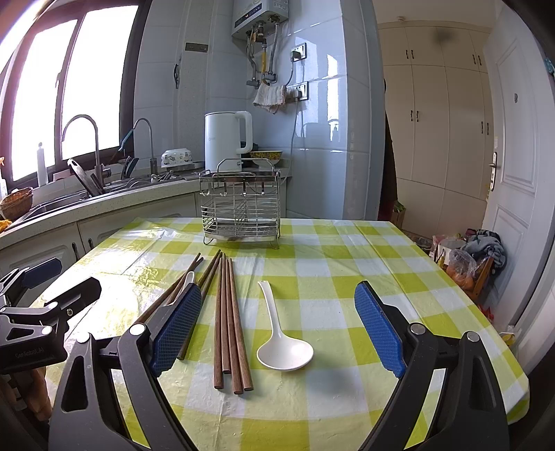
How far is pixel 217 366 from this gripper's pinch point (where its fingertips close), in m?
0.13

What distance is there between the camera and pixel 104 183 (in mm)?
861

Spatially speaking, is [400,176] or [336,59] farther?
[400,176]

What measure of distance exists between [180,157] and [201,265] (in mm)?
651

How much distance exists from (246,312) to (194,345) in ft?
0.28

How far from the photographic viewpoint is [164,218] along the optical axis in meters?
0.60

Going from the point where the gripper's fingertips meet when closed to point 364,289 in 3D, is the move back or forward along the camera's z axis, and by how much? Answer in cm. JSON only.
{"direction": "back", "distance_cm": 2.6}

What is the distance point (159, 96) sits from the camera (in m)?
0.89

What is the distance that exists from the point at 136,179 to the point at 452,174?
2.68 meters

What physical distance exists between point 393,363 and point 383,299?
254 millimetres

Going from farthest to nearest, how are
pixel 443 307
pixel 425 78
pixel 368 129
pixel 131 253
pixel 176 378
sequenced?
pixel 425 78 → pixel 368 129 → pixel 131 253 → pixel 443 307 → pixel 176 378

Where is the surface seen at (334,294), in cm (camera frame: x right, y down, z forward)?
(8.3, 9.7, 30.1)

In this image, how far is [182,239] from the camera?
464 millimetres

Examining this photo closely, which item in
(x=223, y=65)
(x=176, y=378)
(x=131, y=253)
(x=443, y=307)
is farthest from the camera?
(x=223, y=65)

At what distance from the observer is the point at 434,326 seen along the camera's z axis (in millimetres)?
215

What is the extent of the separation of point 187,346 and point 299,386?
0.13 meters

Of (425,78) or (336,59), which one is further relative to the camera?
(425,78)

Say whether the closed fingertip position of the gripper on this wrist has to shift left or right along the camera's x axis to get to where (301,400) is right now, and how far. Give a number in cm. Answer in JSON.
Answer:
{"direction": "right", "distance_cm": 2.0}

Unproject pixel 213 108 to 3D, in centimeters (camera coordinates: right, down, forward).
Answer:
(-36.4, -67.9, 102.1)

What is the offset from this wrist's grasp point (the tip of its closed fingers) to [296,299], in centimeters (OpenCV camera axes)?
(2.4, 6.3, 16.4)

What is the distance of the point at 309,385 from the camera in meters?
0.17

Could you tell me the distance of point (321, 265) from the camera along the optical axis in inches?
14.84

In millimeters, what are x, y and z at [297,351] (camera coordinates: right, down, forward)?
(18, 124, 191)

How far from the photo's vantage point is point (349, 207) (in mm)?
840

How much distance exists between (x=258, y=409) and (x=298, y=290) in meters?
0.19

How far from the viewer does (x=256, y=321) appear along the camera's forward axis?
253 millimetres

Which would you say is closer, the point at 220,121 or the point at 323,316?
the point at 323,316
